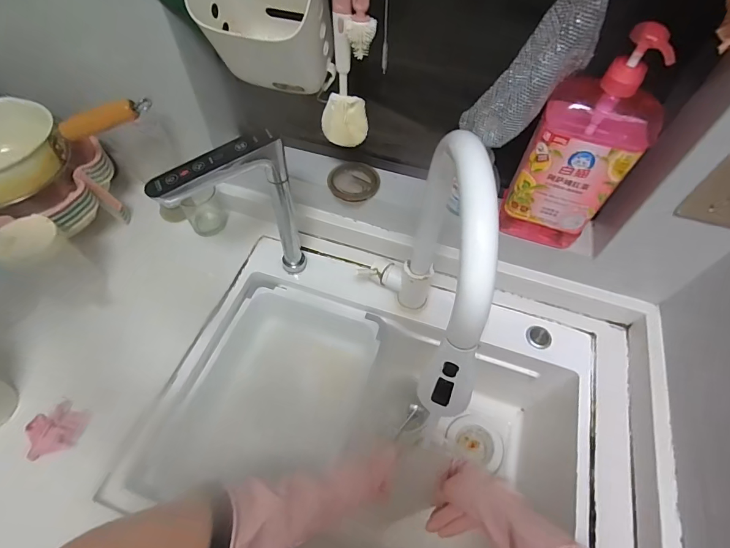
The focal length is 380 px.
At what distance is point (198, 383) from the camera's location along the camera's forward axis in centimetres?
60.0

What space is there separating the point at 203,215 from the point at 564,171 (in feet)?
1.962

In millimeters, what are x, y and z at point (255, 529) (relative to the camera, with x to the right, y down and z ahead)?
(-98, 229, 345)

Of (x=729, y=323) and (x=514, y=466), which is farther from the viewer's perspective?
(x=514, y=466)

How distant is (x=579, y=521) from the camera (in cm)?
48.7

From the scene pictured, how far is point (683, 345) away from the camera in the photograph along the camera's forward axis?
0.550m

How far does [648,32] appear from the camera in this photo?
1.190 ft

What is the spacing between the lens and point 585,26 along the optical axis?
38.0 cm

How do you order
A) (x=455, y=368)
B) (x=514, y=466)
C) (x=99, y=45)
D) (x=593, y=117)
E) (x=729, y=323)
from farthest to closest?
(x=99, y=45)
(x=514, y=466)
(x=729, y=323)
(x=593, y=117)
(x=455, y=368)

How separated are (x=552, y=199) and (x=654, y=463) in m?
0.352

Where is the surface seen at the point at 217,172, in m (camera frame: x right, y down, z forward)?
(-0.177, -0.121, 0.461)

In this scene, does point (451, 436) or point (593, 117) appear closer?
point (593, 117)

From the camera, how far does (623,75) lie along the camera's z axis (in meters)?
0.393

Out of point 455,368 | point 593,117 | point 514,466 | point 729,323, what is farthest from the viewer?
point 514,466

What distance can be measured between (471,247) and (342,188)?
37.5cm

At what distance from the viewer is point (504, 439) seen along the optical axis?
73.0 centimetres

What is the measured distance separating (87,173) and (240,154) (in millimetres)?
355

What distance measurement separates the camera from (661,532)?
0.435 metres

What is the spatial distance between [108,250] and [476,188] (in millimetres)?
702

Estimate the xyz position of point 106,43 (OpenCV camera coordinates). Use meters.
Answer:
(-0.580, -0.517, 0.862)

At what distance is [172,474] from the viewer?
570 millimetres

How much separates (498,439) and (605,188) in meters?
0.501
